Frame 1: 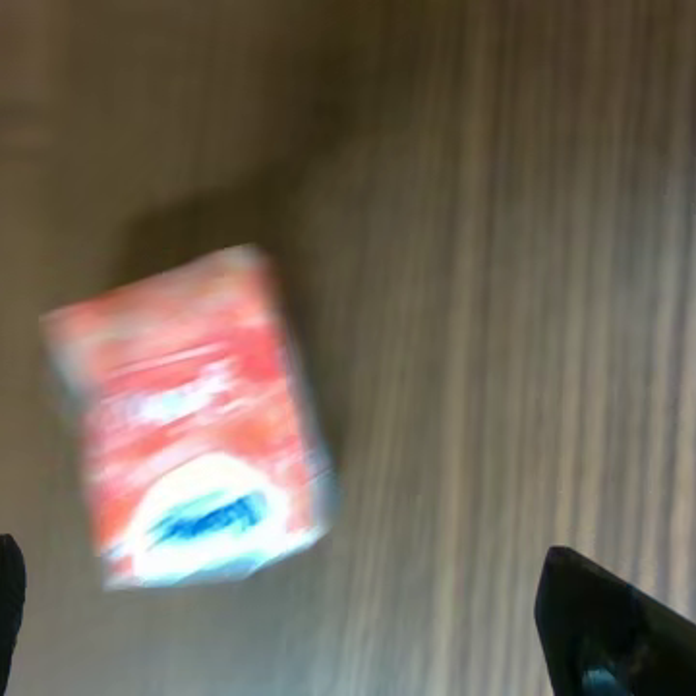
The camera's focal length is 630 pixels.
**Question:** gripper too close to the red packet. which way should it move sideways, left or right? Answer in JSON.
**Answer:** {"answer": "right"}

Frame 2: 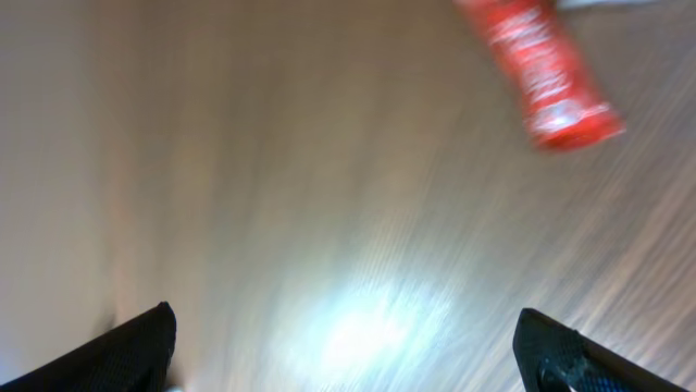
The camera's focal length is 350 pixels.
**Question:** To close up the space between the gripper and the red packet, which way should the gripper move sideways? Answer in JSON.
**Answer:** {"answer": "right"}

